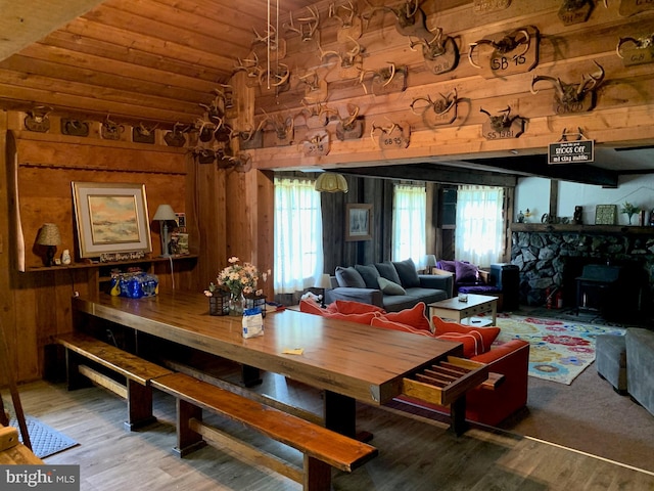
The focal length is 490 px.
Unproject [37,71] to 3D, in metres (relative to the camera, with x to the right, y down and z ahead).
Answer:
(-2.11, -1.27, 3.55)

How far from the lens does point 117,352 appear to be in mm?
3785

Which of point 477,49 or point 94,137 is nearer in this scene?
point 477,49

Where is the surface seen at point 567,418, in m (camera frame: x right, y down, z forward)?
(1.89, 1.36, 3.82)

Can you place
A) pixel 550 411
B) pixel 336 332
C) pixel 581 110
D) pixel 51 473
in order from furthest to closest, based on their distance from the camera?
1. pixel 550 411
2. pixel 336 332
3. pixel 581 110
4. pixel 51 473

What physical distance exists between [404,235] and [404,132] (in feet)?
18.9

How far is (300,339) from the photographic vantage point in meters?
2.96

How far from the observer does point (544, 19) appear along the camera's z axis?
2.74m

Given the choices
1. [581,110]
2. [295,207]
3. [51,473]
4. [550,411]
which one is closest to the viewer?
[51,473]

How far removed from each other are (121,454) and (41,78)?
9.02ft

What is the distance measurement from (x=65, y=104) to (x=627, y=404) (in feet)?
17.4

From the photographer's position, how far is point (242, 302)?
3.56 metres

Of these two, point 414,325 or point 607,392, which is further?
point 607,392

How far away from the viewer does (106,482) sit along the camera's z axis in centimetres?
271

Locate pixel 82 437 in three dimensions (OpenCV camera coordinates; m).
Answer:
(-1.63, 1.27, 3.24)

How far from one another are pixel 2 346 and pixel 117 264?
1.93m

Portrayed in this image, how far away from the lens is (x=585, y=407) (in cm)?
405

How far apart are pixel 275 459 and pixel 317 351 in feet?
1.94

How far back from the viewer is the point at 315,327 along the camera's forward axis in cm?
325

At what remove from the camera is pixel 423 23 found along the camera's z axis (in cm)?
321

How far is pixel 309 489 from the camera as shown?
2.35 metres

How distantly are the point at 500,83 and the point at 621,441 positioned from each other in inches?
104

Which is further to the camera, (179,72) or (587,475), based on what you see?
(179,72)
